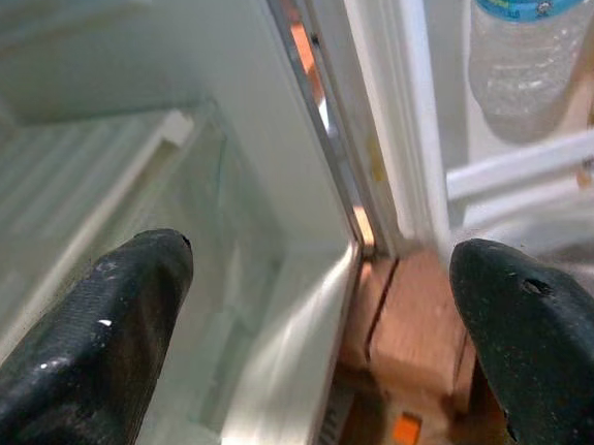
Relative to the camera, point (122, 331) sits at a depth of 2.5 inches.
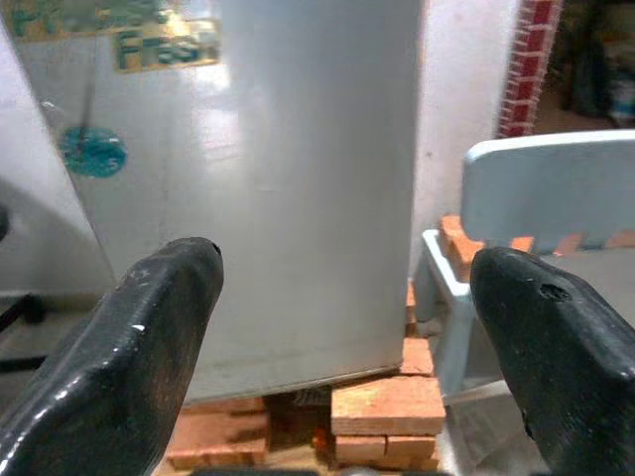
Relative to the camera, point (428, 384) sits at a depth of 30.0 inches.
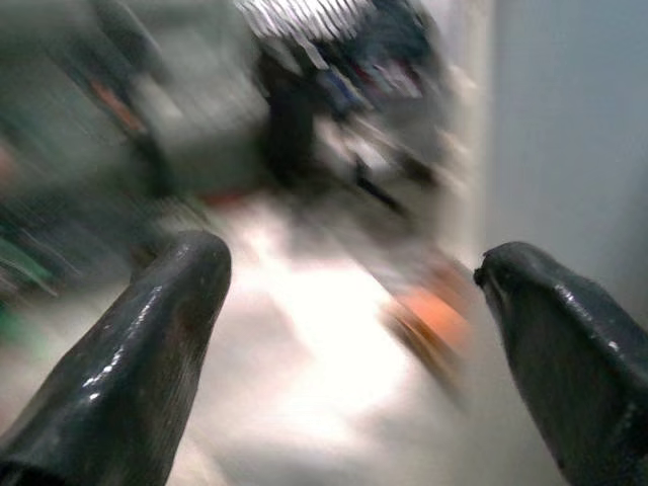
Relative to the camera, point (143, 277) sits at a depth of 2.9 inches.
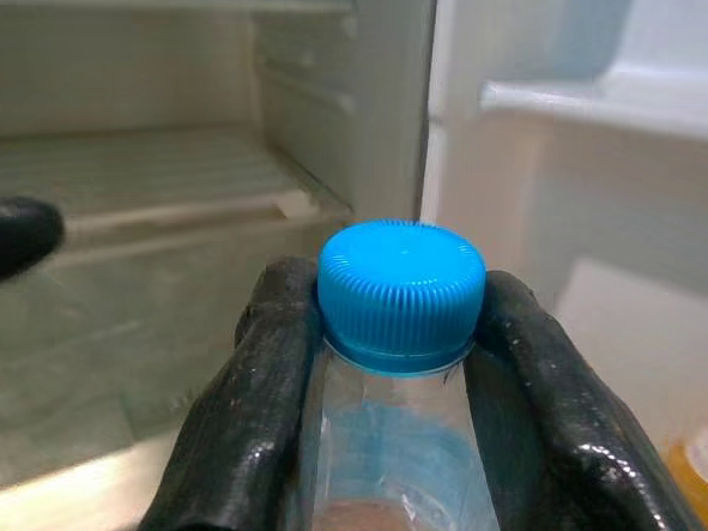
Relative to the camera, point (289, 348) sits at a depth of 2.7 inches.
